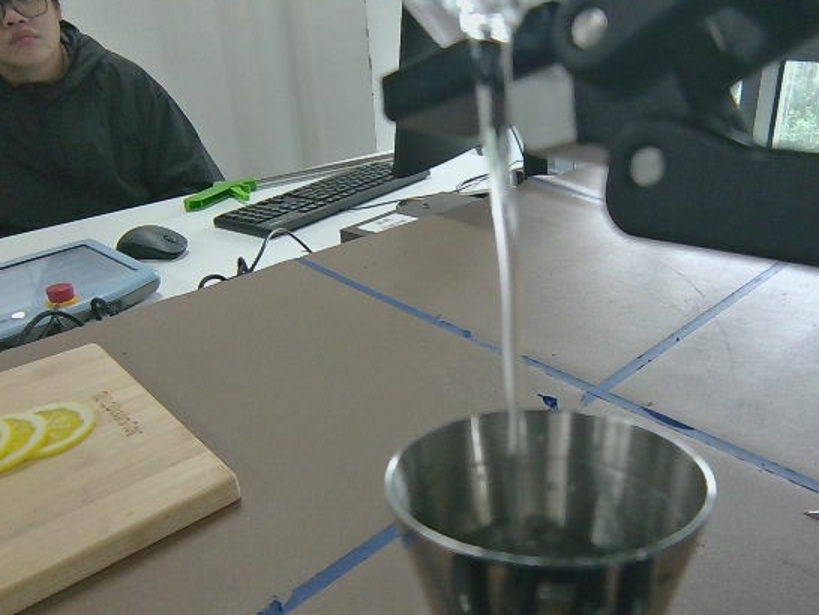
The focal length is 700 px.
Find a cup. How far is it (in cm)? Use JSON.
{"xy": [551, 533], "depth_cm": 15.8}
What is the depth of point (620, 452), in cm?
15.5
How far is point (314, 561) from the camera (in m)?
0.365
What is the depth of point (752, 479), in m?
0.419
